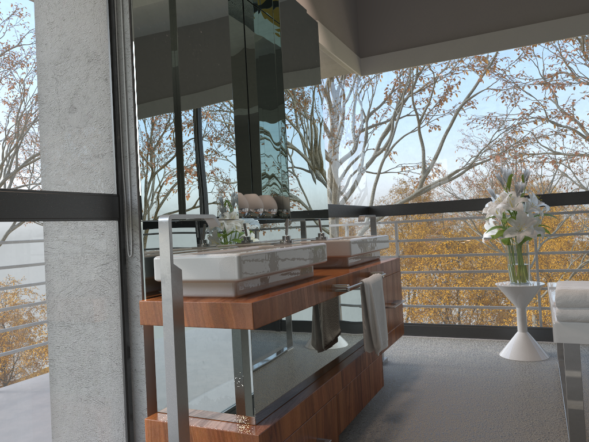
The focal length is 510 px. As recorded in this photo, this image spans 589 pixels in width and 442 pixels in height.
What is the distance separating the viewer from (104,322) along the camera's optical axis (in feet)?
17.4

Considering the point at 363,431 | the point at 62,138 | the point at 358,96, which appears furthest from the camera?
the point at 358,96

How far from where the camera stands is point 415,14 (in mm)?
4128

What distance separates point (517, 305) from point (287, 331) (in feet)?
7.04

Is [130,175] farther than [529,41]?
No

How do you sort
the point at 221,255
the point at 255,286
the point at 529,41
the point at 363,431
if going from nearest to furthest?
the point at 221,255 < the point at 255,286 < the point at 363,431 < the point at 529,41

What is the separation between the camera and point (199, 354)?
1.72 meters

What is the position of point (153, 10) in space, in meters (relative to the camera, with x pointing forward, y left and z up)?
(1.93, 0.53, 0.78)

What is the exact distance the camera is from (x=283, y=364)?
182 cm

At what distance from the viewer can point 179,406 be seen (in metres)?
1.51

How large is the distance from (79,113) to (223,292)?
4.72m

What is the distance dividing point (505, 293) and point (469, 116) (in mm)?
3204

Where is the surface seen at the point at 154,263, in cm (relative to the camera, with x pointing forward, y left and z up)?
(176, 48, -16)

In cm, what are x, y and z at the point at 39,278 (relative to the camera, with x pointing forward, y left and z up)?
(323, 162, -39)

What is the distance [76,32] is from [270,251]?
5056mm

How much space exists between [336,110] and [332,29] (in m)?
11.8

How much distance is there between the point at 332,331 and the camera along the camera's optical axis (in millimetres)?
2263

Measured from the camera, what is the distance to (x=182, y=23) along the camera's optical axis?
2061mm

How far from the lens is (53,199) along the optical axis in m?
1.58

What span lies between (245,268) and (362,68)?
3098 millimetres

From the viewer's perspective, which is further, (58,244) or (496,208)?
(58,244)

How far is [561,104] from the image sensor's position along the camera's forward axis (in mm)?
5416
